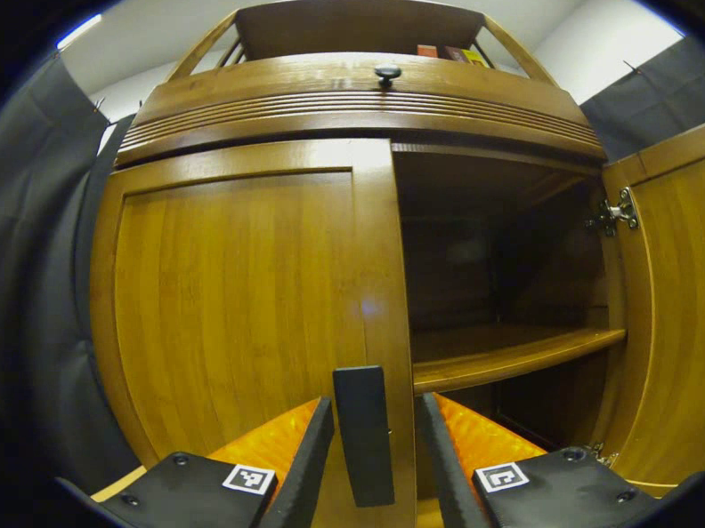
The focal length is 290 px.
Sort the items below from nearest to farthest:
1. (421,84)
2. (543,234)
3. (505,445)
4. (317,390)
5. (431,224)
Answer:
(505,445), (317,390), (421,84), (543,234), (431,224)

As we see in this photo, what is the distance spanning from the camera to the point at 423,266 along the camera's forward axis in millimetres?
567

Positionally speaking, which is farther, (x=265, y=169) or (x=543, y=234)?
(x=543, y=234)

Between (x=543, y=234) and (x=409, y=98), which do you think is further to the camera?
(x=543, y=234)

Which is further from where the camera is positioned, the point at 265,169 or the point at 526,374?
the point at 526,374

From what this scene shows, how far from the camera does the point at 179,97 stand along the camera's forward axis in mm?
223

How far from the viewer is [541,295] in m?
0.393

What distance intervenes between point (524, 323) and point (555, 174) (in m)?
0.324

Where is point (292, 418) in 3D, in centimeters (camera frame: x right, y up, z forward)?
(-3.0, -8.2, 11.3)

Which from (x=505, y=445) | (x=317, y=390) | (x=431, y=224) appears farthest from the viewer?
(x=431, y=224)

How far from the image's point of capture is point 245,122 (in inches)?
8.28

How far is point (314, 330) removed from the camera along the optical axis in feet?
0.626

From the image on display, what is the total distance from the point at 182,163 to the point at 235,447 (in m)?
0.235

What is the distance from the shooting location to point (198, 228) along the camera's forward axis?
194 millimetres

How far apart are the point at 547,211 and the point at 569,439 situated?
1.383 feet

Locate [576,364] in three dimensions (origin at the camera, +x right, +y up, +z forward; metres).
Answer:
(0.321, -0.166, 0.293)

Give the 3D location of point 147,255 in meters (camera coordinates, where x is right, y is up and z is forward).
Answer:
(-0.167, 0.009, 0.188)

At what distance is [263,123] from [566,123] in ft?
1.117

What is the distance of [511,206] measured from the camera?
39.5 cm

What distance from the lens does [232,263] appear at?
193 mm

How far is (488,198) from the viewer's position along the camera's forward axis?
0.364 m

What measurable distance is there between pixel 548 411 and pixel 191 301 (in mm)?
543

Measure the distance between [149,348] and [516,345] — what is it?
1.272ft
